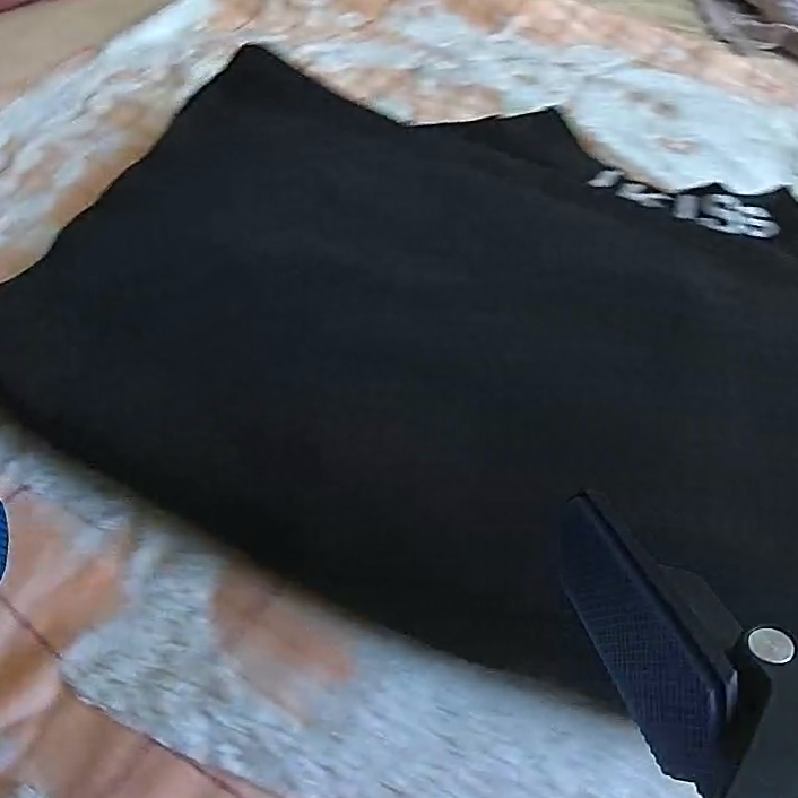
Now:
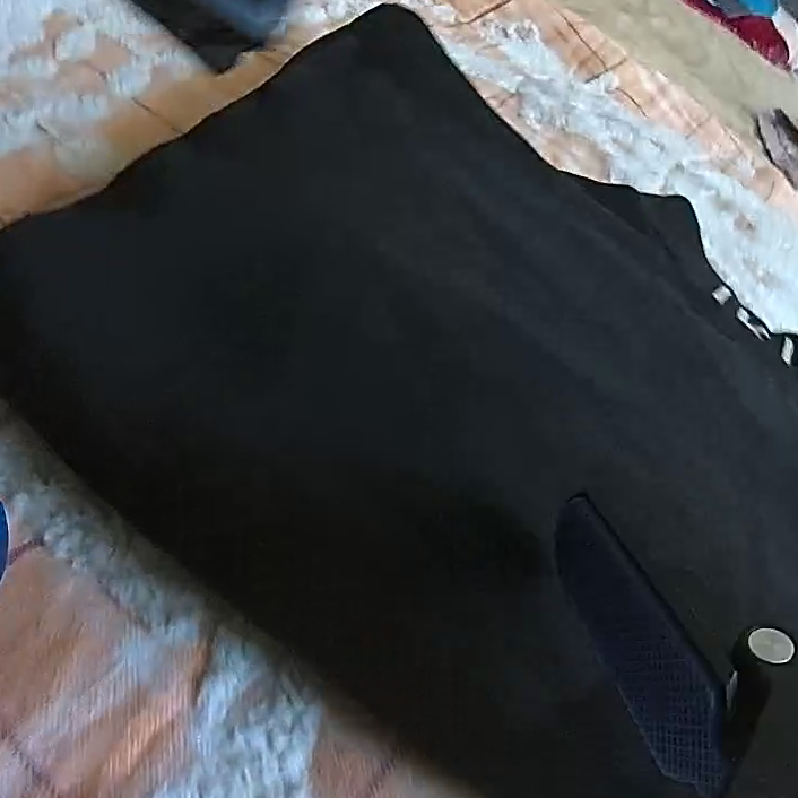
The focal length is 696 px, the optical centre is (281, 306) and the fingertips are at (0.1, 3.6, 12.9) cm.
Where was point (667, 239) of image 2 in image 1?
[537, 149]
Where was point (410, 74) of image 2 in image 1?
[279, 95]
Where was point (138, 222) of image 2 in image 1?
[71, 275]
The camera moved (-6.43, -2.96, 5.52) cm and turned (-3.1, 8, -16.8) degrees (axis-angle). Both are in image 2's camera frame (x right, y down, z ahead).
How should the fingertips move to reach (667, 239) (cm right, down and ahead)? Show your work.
Match in image 1: (537, 149)
Lens distortion: too large to triangulate
Depth ≈ 25.4 cm
Right of the camera ≈ 15.9 cm
Down from the camera ≈ -2.8 cm
Offset = (right, down, depth) − fingertips = (15.9, -2.8, 25.4) − (0.1, 3.6, 12.9) = (15.8, -6.4, 12.5) cm
If I closed now, would that point be between the fingertips? no
